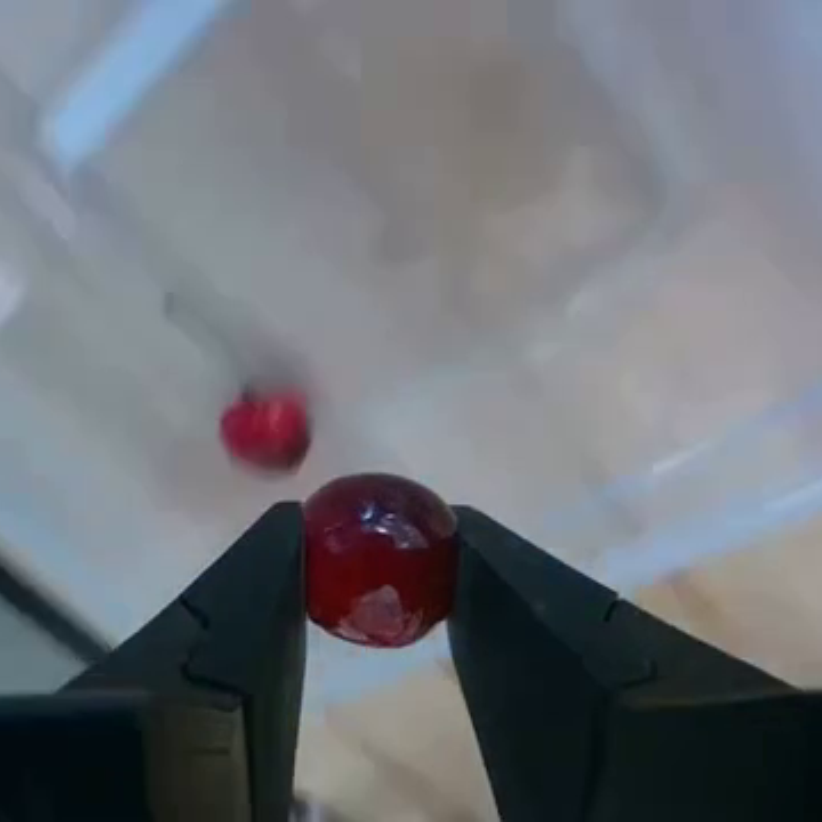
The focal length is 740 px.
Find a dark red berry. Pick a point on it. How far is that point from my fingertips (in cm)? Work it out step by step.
Where the fingertips would meet: pixel (395, 540), depth ≈ 10.9 cm
Dark red berry: pixel (380, 555), depth ≈ 9.6 cm
Forward = object depth − fingertip depth = 9.6 − 10.9 = -1.3 cm
Right of the fingertips ≈ -0.3 cm
Down from the fingertips ≈ 0.0 cm
Total distance = √(forward² + right² + down²) = √((-1.3)² + (-0.3)² + 0.0²) = 1.3 cm
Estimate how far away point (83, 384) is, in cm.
21.7
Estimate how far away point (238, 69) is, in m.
0.164
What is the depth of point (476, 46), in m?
0.154
